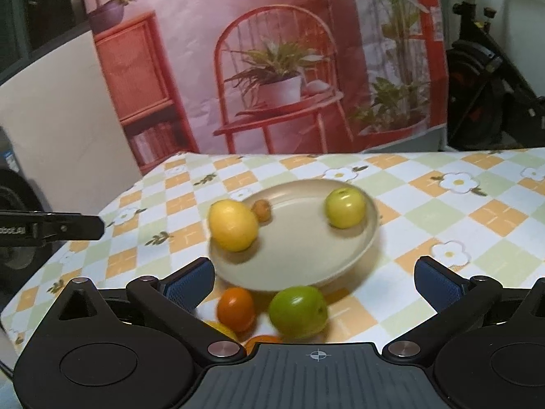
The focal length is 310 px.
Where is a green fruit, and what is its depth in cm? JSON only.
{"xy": [298, 312], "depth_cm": 21.6}
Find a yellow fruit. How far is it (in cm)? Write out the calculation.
Position in the image: (231, 221)
Opposite edges: (233, 200), (233, 251)
Apparent size = 251 - 200 = 51 px
Real size ≈ 5.7 cm
Depth = focal length · real size / apparent size = 310 · 5.7 / 51 = 34.6 cm
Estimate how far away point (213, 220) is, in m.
0.330
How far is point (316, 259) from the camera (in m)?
0.314
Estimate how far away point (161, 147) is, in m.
0.874
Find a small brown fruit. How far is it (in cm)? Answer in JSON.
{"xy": [261, 208], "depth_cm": 37.8}
